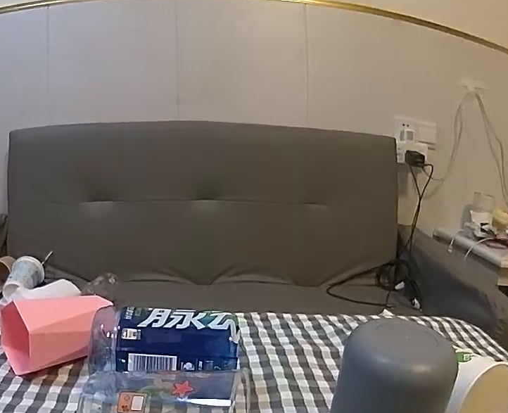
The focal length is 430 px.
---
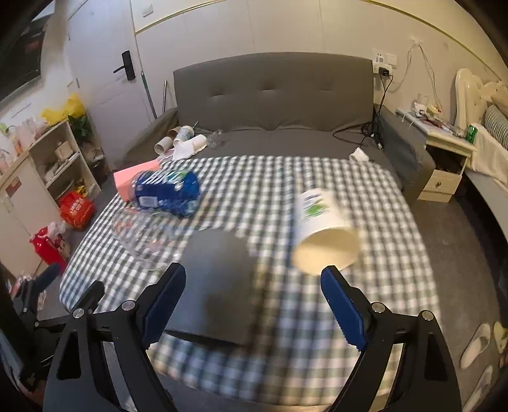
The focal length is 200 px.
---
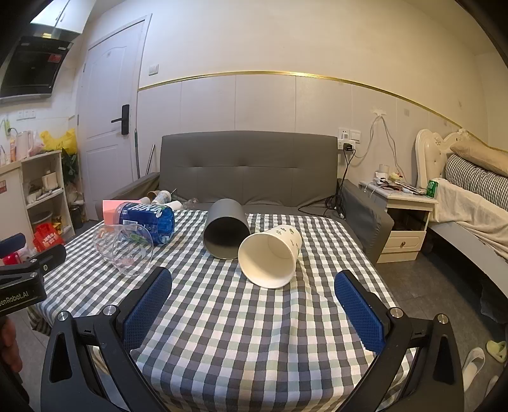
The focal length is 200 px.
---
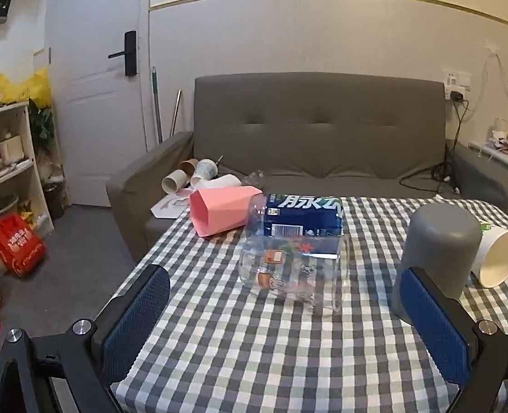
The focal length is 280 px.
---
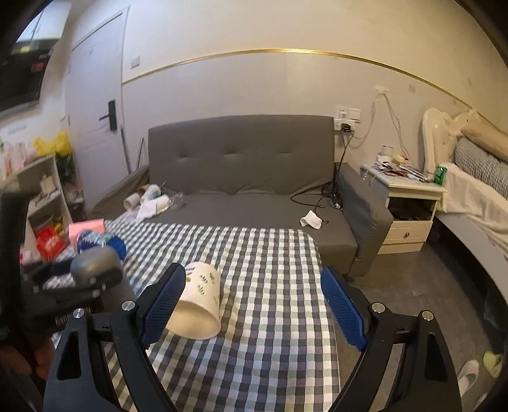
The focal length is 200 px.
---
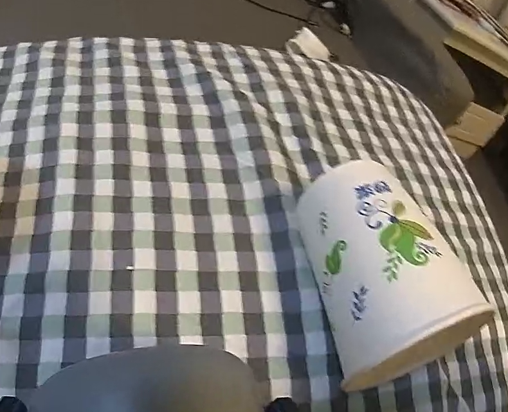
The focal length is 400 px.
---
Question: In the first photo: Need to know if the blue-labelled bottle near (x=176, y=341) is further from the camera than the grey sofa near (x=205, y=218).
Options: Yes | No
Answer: No

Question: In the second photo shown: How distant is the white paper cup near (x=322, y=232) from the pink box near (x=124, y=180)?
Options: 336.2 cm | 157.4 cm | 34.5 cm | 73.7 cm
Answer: 34.5 cm

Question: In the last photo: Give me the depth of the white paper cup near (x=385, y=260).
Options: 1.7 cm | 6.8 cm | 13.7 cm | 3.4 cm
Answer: 13.7 cm

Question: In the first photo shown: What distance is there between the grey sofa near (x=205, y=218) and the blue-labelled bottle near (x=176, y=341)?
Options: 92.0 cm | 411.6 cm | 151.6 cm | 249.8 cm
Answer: 92.0 cm

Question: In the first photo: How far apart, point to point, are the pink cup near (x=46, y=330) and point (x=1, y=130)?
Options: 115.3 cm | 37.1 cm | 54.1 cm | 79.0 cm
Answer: 115.3 cm

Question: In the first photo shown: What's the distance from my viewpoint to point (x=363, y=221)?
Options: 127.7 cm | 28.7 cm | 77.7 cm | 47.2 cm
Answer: 127.7 cm

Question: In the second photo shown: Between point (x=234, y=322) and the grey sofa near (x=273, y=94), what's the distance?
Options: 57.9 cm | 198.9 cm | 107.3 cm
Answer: 107.3 cm

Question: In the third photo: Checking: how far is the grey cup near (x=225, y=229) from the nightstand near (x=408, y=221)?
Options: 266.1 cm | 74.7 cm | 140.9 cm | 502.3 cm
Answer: 140.9 cm

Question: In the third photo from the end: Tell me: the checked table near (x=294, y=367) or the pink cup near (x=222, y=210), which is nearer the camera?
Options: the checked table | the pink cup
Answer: the checked table

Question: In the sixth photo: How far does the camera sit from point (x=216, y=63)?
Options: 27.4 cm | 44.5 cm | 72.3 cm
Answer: 27.4 cm

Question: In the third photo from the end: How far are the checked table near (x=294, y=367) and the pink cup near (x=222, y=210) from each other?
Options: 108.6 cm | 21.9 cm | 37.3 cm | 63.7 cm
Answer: 21.9 cm

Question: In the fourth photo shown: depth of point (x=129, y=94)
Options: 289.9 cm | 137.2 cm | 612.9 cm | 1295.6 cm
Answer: 137.2 cm

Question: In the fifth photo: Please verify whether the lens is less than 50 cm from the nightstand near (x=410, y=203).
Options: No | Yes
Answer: No

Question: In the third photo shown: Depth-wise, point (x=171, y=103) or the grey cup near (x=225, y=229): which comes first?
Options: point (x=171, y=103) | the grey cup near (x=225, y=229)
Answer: the grey cup near (x=225, y=229)

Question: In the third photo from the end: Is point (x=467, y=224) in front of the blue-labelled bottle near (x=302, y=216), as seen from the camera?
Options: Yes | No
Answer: Yes

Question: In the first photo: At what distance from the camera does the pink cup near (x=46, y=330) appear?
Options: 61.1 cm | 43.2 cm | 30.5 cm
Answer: 30.5 cm

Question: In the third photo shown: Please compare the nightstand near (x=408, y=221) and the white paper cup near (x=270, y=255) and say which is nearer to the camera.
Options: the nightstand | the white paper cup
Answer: the white paper cup

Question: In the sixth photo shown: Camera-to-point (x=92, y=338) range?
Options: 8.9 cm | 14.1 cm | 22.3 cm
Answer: 14.1 cm

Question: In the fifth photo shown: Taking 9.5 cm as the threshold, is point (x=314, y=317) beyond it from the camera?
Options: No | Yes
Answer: Yes

